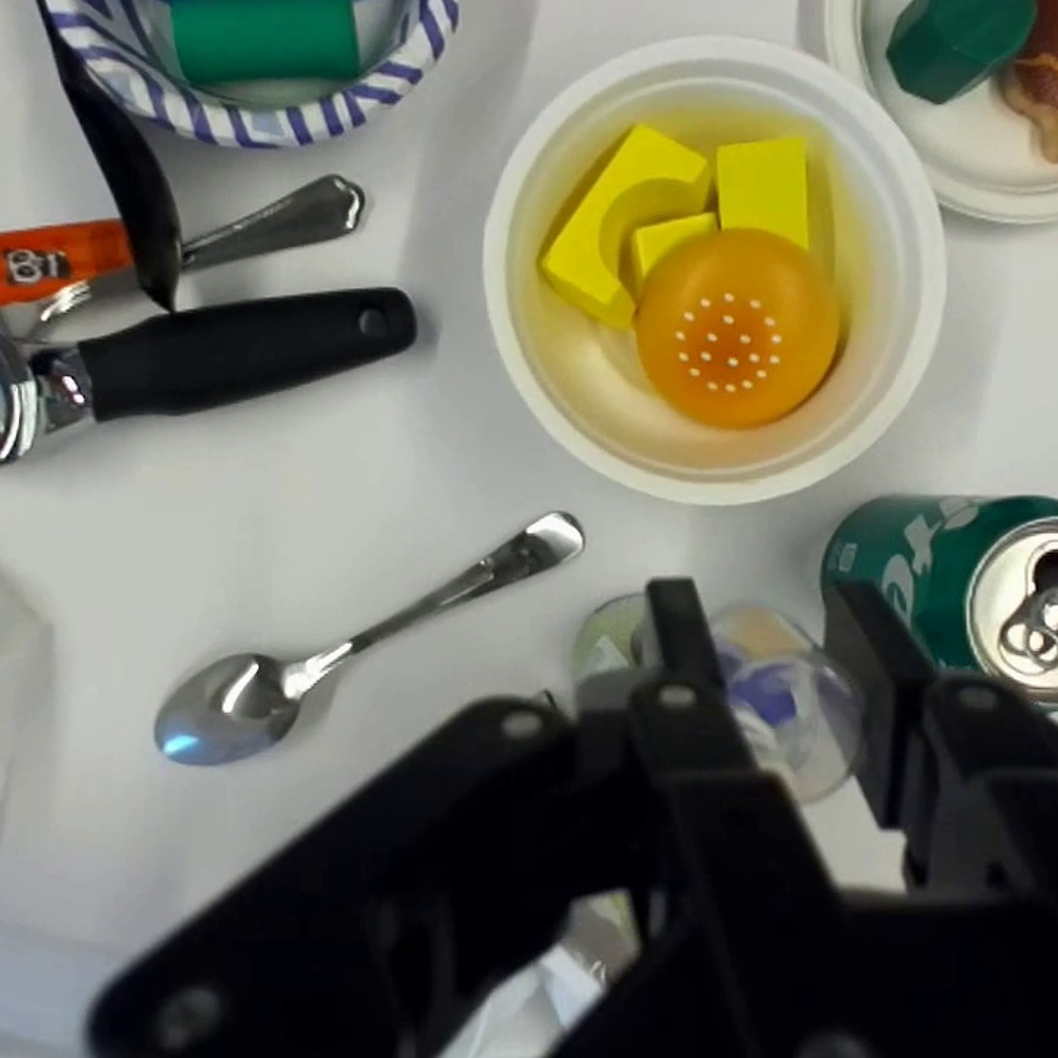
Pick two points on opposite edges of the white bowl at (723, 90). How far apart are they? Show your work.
True span ≈ 15.6 cm
Edge pixels: (493, 330), (938, 211)
Span in pixels = sqrt((938 - 493)^2 + (330 - 211)^2) = 461 px
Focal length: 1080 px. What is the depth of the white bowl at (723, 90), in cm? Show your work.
Distance = focal length * true span / span in pixels = 1080 * 15.6 / 461 = 36.5 cm
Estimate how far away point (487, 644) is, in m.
0.416
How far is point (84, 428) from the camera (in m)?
0.386
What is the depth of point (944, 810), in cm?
11.7
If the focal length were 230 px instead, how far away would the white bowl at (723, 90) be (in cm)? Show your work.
Distance = focal length * true span / span in pixels = 230 * 15.6 / 461 = 7.8 cm
